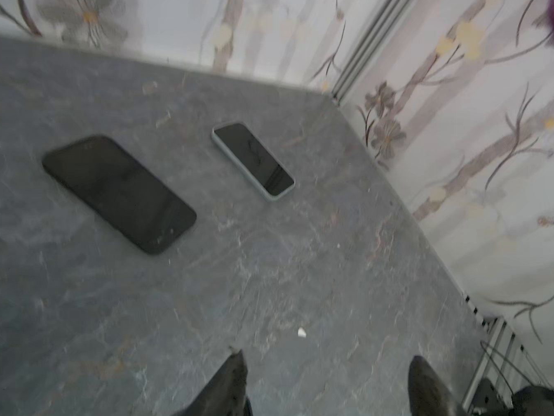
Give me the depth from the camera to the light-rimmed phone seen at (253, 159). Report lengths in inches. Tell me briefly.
Maybe 19.0 in.
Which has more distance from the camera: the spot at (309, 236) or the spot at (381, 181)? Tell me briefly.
The spot at (381, 181) is further away.
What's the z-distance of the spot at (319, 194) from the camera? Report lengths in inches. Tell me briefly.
20.7 in.
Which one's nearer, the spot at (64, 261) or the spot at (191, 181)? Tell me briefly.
Should be the spot at (64, 261).
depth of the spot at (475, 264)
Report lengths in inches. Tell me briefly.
Roughly 24.2 in.
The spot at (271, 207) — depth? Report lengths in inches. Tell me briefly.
I'd estimate 17.9 in.
